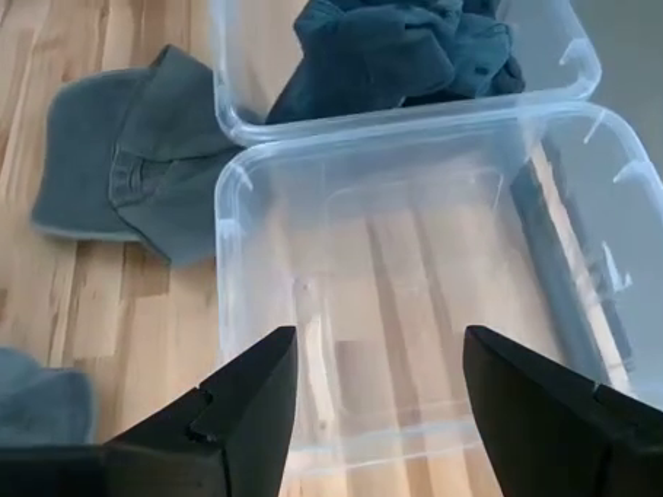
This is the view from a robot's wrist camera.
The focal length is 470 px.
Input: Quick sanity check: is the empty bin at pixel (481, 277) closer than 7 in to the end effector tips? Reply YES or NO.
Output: NO
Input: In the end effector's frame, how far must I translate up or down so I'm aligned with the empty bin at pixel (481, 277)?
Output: down by 4.0 in
